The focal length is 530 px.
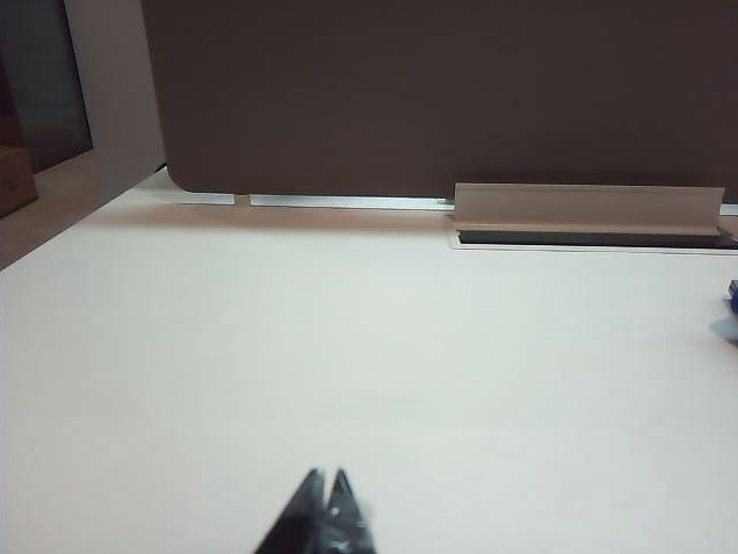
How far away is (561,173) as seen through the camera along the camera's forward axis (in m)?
0.750

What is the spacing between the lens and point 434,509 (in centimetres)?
29.8

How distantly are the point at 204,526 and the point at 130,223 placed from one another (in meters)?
0.541

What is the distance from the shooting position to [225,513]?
296 millimetres

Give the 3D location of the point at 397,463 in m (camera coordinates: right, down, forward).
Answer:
(0.018, 0.117, 0.329)

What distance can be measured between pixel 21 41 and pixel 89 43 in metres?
1.741

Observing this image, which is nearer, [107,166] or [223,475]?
[223,475]

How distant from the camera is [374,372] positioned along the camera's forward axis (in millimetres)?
419

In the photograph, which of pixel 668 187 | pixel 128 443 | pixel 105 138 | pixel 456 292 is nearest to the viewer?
pixel 128 443

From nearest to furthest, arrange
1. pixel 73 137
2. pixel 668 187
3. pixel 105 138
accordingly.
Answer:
pixel 668 187, pixel 105 138, pixel 73 137

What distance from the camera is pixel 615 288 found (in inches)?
21.93

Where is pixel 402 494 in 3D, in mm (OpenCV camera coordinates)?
(19, 127, 308)

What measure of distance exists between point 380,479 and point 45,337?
1.080 ft

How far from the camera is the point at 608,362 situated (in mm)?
432

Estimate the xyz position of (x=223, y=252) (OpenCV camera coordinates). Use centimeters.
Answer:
(-17.6, -2.9, 64.0)

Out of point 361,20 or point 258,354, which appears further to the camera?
point 361,20

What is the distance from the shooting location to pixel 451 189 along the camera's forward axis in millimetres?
772

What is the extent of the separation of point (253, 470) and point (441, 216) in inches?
20.71

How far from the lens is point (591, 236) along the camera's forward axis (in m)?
0.705

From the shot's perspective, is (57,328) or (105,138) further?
(105,138)

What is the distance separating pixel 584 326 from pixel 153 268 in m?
0.457

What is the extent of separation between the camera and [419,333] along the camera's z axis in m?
0.472

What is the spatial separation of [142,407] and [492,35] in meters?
0.588
